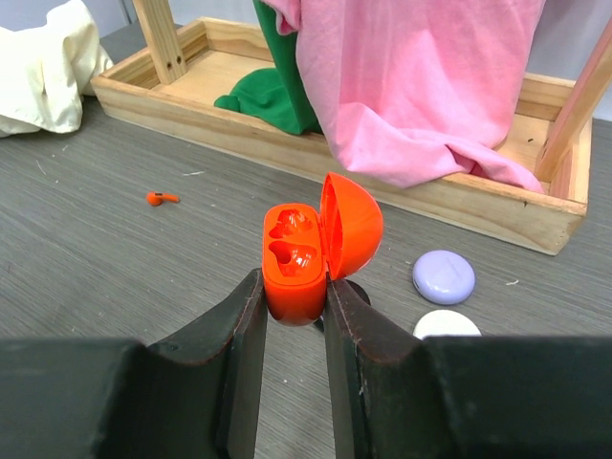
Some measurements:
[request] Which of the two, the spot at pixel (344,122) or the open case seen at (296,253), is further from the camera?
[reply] The spot at pixel (344,122).
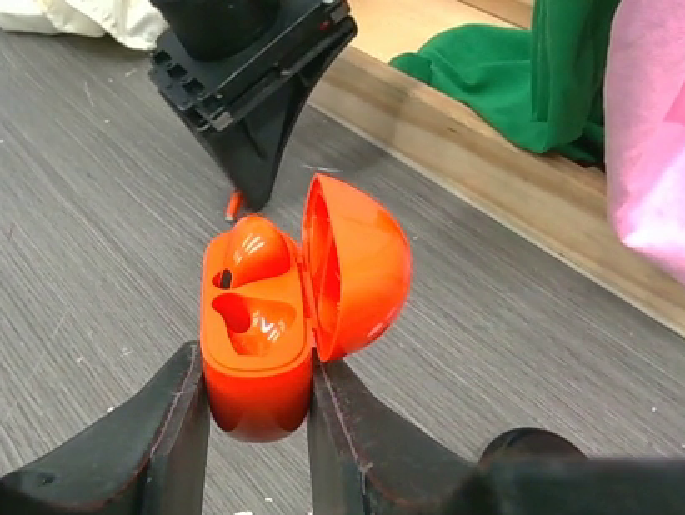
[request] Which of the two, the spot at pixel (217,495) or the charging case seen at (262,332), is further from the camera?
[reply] The spot at pixel (217,495).
